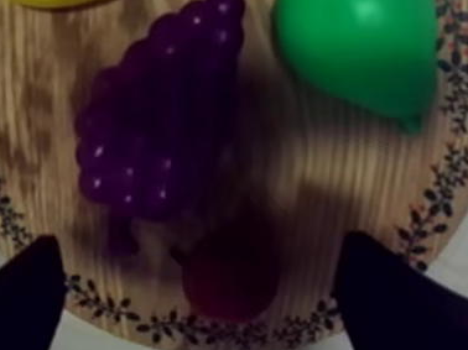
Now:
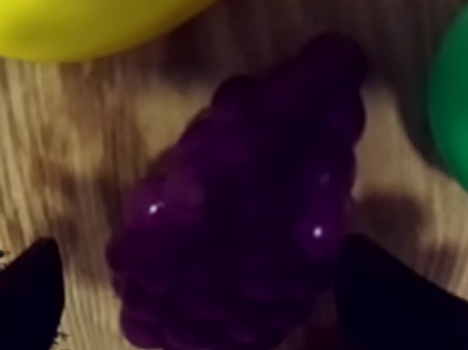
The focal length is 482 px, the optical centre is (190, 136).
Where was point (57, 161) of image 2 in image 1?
[42, 85]
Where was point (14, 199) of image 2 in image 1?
[6, 116]
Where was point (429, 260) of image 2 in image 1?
[304, 159]
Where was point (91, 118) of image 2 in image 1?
[69, 52]
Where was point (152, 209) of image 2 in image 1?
[105, 87]
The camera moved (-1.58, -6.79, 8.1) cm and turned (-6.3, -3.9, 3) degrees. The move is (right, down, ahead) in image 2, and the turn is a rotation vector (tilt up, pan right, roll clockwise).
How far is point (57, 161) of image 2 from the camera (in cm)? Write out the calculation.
Same point in image 1: (42, 85)
Lens distortion: too large to triangulate
Depth by eye ≈ 19.8 cm
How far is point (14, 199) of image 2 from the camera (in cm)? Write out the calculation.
Same point in image 1: (6, 116)
Lens distortion: too large to triangulate
Depth by eye ≈ 20.9 cm
